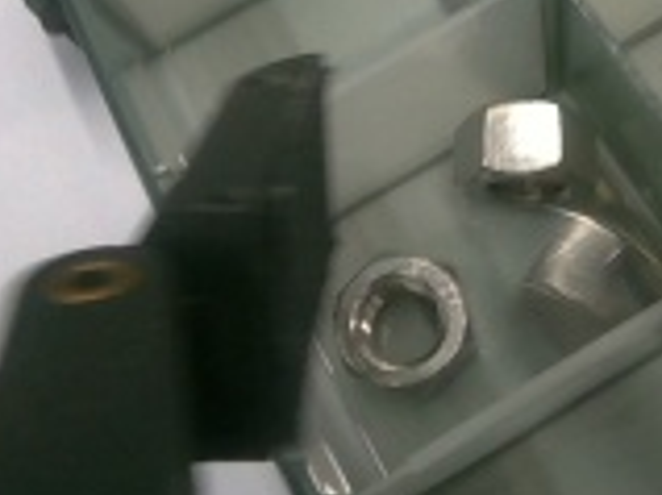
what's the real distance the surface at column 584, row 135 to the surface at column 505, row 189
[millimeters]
16 mm.
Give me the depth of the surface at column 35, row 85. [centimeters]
18.6 cm.
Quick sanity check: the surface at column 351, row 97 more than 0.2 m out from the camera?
Nope.
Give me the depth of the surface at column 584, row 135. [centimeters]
14.5 cm.
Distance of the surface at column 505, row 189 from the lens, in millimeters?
150 mm.
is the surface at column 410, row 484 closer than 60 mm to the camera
Nope.
